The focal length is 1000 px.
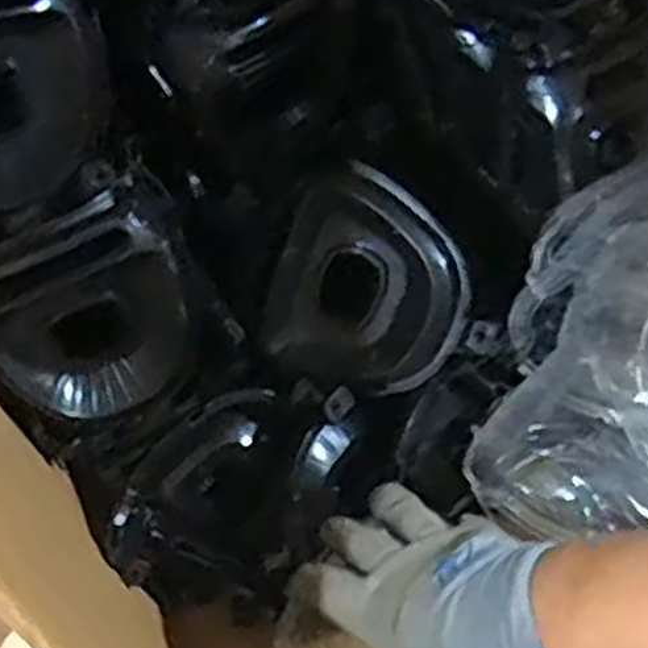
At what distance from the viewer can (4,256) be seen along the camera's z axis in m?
0.531

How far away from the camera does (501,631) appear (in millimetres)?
426

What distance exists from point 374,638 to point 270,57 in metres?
0.305

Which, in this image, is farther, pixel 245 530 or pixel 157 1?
pixel 245 530

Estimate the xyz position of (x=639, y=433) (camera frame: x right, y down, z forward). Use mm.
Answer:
(169, 59, 532)

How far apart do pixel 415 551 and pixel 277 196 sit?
0.210 meters

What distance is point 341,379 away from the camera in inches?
22.82

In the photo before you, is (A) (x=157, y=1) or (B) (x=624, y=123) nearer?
(A) (x=157, y=1)

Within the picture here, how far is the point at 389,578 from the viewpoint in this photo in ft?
1.634

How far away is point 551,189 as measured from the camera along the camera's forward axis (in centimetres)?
56.5

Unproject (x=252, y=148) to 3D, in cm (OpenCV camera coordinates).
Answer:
(-3.9, -9.4, 56.2)

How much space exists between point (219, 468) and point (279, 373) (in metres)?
0.078

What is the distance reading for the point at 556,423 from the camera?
565 millimetres

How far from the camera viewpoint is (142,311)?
1.844ft

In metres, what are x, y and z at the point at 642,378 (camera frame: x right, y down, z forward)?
(0.164, 0.029, 0.515)

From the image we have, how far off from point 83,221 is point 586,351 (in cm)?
27.8

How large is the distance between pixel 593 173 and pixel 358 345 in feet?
0.534

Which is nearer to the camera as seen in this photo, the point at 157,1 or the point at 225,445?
the point at 157,1

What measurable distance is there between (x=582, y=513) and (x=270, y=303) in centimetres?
21.4

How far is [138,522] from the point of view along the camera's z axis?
617 mm

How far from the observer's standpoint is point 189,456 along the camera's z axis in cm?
61.9
